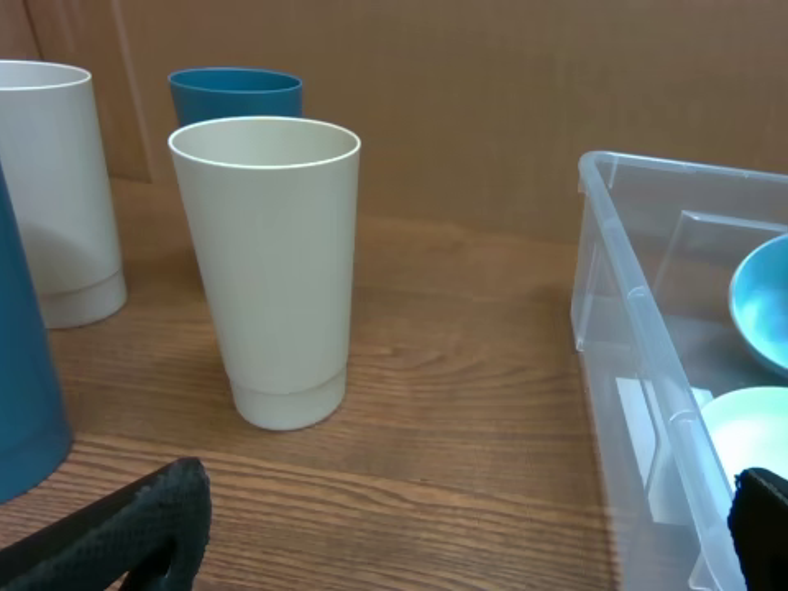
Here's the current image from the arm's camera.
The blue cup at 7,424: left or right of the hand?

left

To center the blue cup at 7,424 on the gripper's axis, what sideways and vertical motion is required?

0.220 meters to the left and 0.091 meters down

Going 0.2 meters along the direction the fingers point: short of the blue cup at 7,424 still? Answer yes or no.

no

